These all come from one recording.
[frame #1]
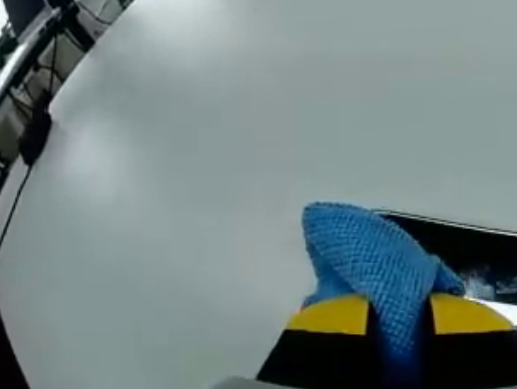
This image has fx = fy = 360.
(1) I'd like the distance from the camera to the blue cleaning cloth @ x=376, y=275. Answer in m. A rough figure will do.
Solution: 0.10
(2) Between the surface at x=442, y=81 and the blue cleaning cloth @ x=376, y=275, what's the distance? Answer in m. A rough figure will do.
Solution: 0.14
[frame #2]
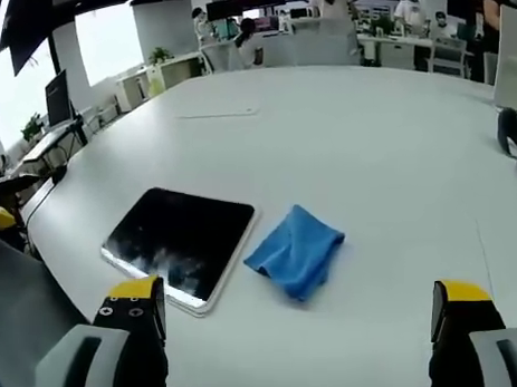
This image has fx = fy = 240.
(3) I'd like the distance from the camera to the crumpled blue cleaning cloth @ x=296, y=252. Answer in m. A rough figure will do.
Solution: 0.23
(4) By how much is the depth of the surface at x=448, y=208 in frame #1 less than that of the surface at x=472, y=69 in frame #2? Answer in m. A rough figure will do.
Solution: 1.75
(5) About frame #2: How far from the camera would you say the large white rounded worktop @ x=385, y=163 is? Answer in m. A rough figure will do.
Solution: 0.34
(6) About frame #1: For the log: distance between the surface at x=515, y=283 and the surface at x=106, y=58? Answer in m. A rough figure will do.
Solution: 0.61
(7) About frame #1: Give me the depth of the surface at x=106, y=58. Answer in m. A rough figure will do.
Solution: 0.54
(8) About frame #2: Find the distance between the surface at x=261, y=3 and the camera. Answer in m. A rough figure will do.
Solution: 2.26
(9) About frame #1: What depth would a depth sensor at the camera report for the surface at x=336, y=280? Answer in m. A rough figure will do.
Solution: 0.11
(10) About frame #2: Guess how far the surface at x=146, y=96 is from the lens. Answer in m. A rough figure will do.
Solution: 4.14
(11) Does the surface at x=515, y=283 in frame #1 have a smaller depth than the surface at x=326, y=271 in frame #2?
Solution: yes
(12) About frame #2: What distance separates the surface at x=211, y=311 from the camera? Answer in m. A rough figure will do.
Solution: 0.22
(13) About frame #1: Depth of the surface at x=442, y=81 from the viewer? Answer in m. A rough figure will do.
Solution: 0.18
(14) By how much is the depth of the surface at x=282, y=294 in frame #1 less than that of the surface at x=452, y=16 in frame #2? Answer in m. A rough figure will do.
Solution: 1.70
